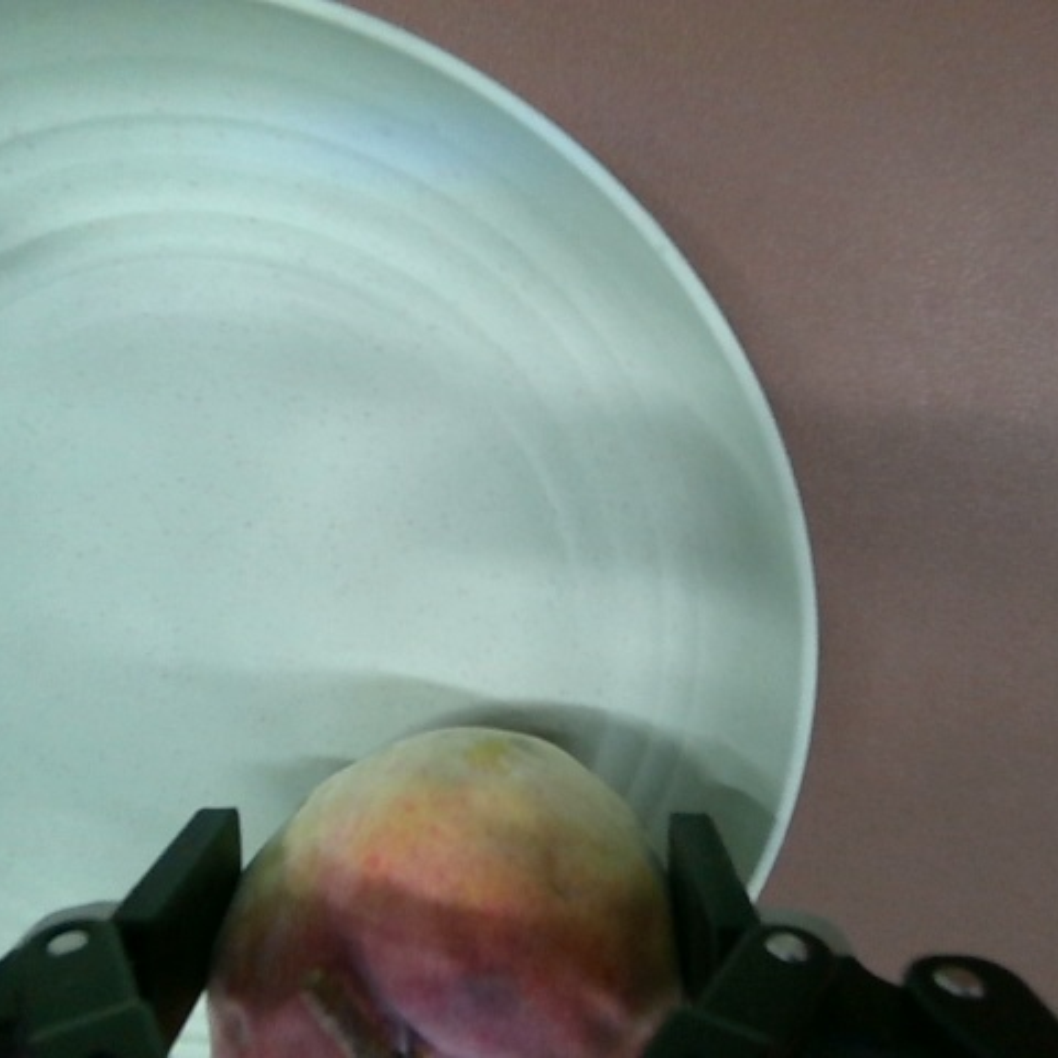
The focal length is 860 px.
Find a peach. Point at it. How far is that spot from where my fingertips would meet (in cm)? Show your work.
Where the fingertips would meet: pixel (461, 843), depth ≈ 16.4 cm
Peach: pixel (459, 902), depth ≈ 12.0 cm
Ahead = object depth − fingertip depth = 12.0 − 16.4 = -4.4 cm
Right of the fingertips ≈ 0.3 cm
Down from the fingertips ≈ -0.8 cm
Distance = √(ahead² + right² + down²) = √((-4.4)² + 0.3² + (-0.8)²) = 4.5 cm
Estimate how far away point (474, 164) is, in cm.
14.5
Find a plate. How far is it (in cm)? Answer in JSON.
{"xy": [278, 419], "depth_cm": 16.2}
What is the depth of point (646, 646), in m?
0.17
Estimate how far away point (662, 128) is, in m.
0.15
